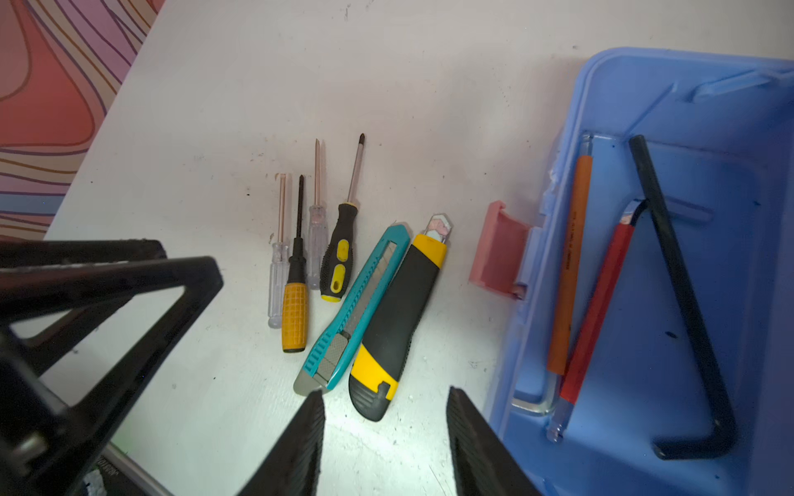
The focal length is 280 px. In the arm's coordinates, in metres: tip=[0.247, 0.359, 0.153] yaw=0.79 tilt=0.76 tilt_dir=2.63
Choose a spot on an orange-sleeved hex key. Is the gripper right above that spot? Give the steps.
Orange-sleeved hex key: pixel (569, 265)
Spot straight below the gripper: (422, 358)
Gap right in the image ~ 0.113 m
Gap up in the image ~ 0.064 m
Image right, in the arm's axes = (cos(yaw), sin(yaw)) = (cos(0.79), sin(0.79)) = (0.704, 0.710)
Image up, in the arm's axes = (-sin(yaw), cos(yaw)) = (-0.710, 0.704)
Move = gap right * image right + gap up * image up = 0.113 * (0.704, 0.710) + 0.064 * (-0.710, 0.704) = (0.034, 0.125) m
Target = tip + move = (0.247, 0.359) + (0.034, 0.125) = (0.281, 0.484) m
Length of the move = sqrt(0.034**2 + 0.125**2) = 0.130 m
Lined up (within 0.02 m)? 0.130 >= 0.02, so no
